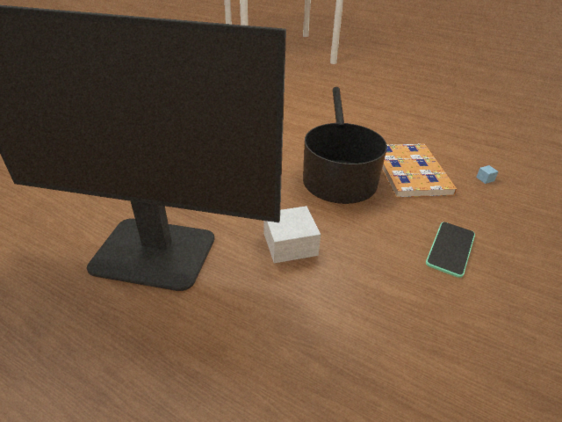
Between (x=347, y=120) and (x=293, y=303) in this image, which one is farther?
(x=347, y=120)

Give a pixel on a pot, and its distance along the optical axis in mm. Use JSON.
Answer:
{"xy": [345, 150], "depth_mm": 1120}

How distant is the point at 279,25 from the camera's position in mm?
2162

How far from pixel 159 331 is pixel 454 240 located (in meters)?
0.63

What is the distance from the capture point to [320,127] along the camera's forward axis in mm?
1063

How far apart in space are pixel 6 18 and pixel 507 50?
6.725 ft

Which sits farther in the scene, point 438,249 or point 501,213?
point 501,213

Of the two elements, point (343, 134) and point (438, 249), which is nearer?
point (438, 249)

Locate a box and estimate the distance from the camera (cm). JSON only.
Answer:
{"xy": [292, 236], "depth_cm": 81.2}

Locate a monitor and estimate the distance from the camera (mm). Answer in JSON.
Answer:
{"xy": [145, 126], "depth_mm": 653}

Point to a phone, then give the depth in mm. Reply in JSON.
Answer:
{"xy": [450, 250], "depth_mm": 868}

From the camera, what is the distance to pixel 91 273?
0.79 m

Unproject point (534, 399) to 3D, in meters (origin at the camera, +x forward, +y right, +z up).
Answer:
(0.630, 0.388, -0.289)

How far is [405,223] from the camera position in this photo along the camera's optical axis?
0.94 meters

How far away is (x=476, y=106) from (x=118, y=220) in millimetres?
1236

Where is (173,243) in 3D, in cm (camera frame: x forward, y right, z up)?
(85.9, -22.5, -6.9)

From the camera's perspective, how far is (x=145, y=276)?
78.8 cm

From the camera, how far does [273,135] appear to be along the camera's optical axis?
2.032 feet

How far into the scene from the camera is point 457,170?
1.12 metres

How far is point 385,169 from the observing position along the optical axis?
109.9 centimetres

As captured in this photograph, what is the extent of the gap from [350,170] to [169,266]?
445mm
